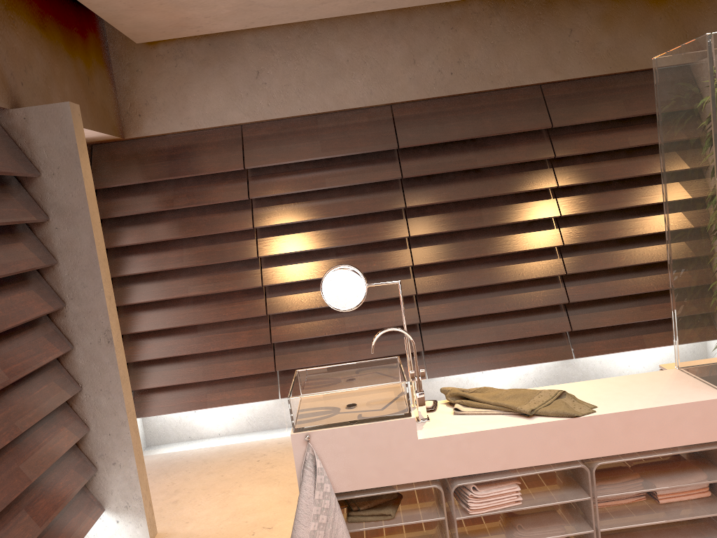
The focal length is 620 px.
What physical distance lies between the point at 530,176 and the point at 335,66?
1431 millimetres

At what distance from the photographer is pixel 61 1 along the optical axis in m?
3.27

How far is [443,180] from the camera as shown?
158 inches

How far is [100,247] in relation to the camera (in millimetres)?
2731

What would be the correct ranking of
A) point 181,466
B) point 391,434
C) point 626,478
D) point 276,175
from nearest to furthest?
point 391,434 → point 626,478 → point 181,466 → point 276,175

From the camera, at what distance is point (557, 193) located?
4049mm

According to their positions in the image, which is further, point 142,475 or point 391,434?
point 142,475

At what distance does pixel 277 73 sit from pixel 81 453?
247 cm

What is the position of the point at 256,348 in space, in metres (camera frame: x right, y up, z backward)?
(-0.68, -0.53, -4.14)

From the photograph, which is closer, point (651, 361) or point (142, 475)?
point (142, 475)

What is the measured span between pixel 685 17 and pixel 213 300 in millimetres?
3519

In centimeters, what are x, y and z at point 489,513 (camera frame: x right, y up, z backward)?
(45, -84, -213)

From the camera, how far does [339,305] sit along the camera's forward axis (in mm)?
2380

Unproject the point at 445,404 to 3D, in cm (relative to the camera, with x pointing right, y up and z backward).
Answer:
(34, -52, -240)

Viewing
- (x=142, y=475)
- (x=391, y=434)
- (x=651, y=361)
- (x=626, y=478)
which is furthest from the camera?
(x=651, y=361)

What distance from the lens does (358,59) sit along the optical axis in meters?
3.93

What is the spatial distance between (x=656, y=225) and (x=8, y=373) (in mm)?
3725

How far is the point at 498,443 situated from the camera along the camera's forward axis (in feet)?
6.94

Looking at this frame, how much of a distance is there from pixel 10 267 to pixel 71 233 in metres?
0.38

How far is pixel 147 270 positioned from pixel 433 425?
2.46m

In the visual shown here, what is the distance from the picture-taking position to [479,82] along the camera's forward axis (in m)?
3.96

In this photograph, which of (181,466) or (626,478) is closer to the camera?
(626,478)

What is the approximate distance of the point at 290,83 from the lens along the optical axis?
3.94 metres
